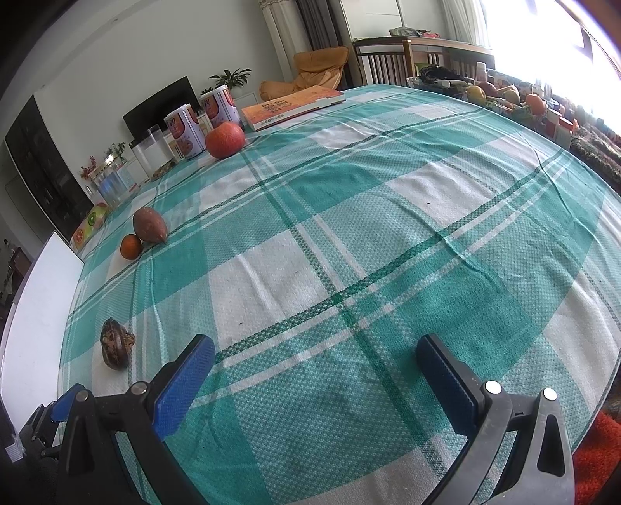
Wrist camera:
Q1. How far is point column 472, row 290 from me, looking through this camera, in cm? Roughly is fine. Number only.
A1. 12

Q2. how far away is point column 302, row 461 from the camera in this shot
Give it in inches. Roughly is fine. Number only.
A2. 3

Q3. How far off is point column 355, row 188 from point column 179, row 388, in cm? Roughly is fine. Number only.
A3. 20

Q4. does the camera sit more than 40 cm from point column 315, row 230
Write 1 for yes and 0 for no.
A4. 0

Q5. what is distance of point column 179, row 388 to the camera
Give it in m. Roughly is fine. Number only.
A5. 0.07

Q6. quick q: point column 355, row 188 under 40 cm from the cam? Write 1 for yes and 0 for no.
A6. 1

